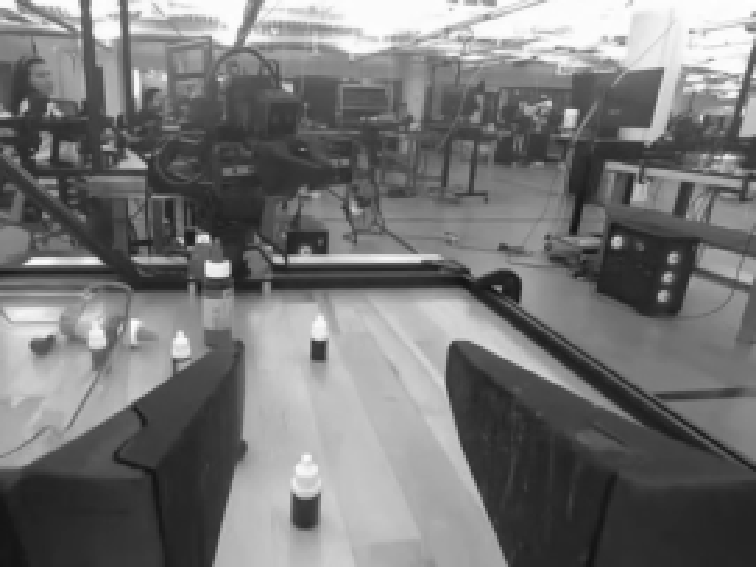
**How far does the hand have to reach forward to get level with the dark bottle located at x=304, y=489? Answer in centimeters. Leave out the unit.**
16

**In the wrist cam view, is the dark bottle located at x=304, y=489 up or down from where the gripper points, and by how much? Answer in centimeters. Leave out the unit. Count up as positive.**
-18

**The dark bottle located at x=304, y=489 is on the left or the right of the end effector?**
left

